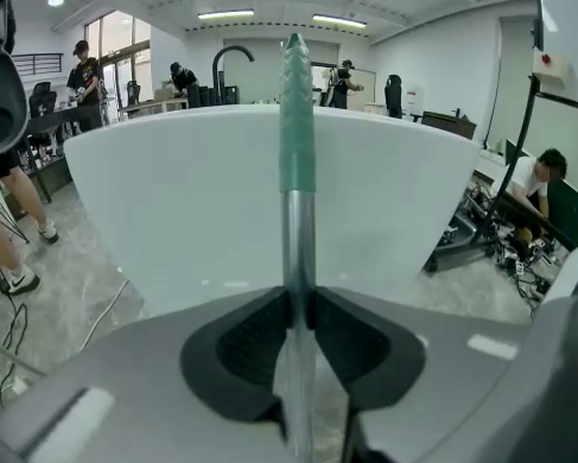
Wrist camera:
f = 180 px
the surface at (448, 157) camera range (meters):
0.19
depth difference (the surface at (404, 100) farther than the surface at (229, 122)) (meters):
2.56
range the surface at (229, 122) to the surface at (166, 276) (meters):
0.28
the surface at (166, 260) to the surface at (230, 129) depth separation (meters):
0.10
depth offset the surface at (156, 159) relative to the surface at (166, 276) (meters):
-0.11
